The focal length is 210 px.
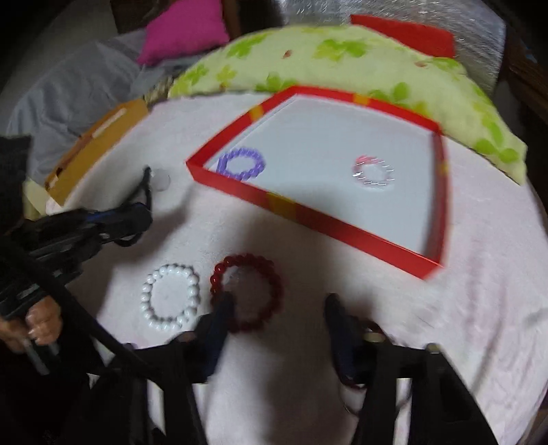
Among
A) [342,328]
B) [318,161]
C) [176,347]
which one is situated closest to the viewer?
[176,347]

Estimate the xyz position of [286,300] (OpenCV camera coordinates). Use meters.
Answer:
(0.007, 0.045, 0.156)

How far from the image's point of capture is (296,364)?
132mm

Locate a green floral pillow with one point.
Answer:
[343,58]

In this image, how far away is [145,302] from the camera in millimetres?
167

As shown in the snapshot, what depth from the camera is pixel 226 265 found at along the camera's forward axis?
171 millimetres

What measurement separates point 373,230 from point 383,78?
29.4 cm

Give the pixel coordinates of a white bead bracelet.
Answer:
(170, 297)

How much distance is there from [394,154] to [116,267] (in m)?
0.366

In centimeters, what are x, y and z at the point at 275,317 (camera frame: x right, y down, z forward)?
(-0.2, 5.7, 15.1)

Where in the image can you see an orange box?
[96, 147]

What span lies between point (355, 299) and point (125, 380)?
15.3cm

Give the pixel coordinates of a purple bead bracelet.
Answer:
(242,163)

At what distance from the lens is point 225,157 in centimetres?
23.8

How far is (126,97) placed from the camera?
469 mm

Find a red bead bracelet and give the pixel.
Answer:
[247, 293]

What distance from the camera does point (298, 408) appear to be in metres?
0.115

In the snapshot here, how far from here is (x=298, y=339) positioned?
5.55 inches

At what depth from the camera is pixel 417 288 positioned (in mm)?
146

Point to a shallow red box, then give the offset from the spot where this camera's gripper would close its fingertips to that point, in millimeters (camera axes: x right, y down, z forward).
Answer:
[346,233], offset (52, -43, 28)

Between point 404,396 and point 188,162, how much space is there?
30.3cm

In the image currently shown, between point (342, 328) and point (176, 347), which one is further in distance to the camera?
point (342, 328)

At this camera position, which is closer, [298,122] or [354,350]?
[354,350]
